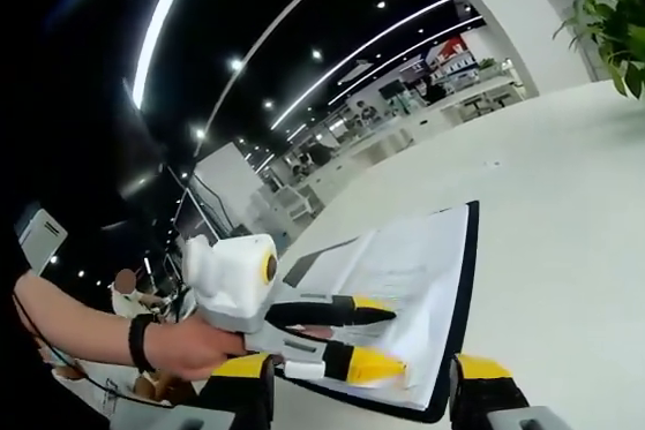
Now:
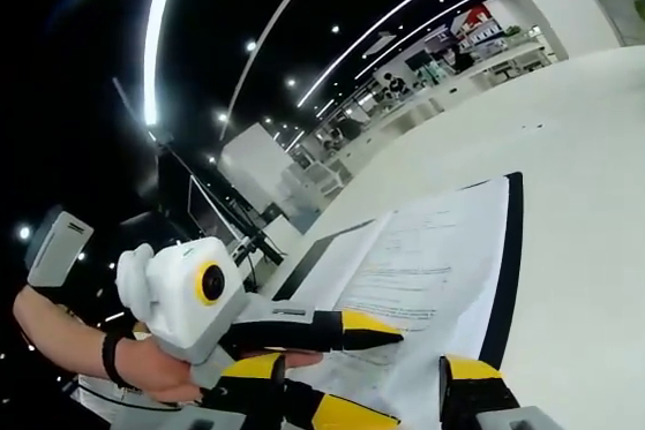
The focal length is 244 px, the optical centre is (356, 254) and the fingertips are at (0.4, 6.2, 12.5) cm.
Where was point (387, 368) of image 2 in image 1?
[385, 336]
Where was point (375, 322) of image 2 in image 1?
[377, 303]
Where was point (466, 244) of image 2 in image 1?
[435, 253]
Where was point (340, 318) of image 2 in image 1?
[352, 300]
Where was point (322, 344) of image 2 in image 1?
[338, 319]
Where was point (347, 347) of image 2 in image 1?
[356, 322]
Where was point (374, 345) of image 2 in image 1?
[374, 321]
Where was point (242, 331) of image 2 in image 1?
[280, 310]
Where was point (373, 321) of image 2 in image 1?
[375, 302]
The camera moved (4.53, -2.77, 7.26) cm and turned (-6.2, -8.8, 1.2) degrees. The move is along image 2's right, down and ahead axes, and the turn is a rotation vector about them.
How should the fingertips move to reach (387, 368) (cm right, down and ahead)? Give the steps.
In image 1: (385, 336)
Lens distortion: too large to triangulate
Depth ≈ 16.5 cm
Right of the camera ≈ 2.2 cm
Down from the camera ≈ 8.4 cm
From the fingertips = (right, down, depth) − fingertips = (2.2, 8.4, 16.5) − (0.4, 6.2, 12.5) = (1.8, 2.2, 4.0) cm
If I closed now, would that point be between the fingertips? no
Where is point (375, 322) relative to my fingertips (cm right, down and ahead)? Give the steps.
In image 1: (377, 303)
Lens distortion: small
Corrected for the turn = (377, 303) rotated by (6.2, 8.8, -1.2) degrees = (416, 276)
Parallax in y = 276 − 322 = -46 px
Pixels from centre = 276 − 254 = 22 px
Depth = (focal length × move down − pixels from centre × move ahead) ÷ parallax = (244 × (-2.77) − 22 × 7.26) ÷ (-46) = (-675.88 − 159.72) ÷ (-46) = -835.6 ÷ (-46) = 18.2 cm
Right of the camera ≈ 1.5 cm
Down from the camera ≈ 5.2 cm
From the fingertips = (right, down, depth) − fingertips = (1.5, 5.2, 18.2) − (0.4, 6.2, 12.5) = (1.1, -1.0, 5.7) cm
If I closed now, would that point be between the fingertips? no
